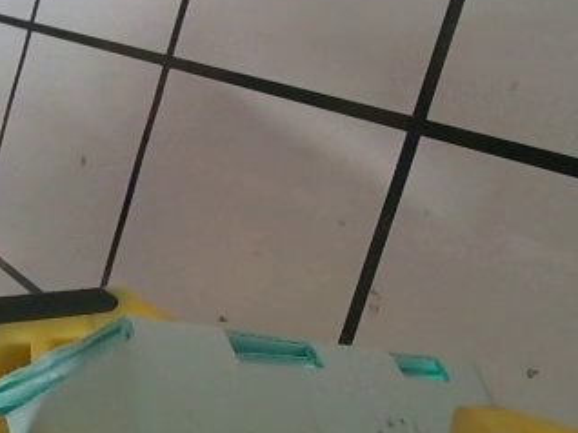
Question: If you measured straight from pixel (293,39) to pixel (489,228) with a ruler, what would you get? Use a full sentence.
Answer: A string stretched from pixel (293,39) to pixel (489,228) would measure 8.0 cm.

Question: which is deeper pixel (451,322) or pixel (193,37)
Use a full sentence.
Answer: Between pixel (451,322) and pixel (193,37), the object deeper in the scene is pixel (193,37).

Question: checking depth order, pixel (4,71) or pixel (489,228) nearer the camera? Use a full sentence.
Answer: Out of pixel (4,71) and pixel (489,228), closest to the camera is pixel (489,228).

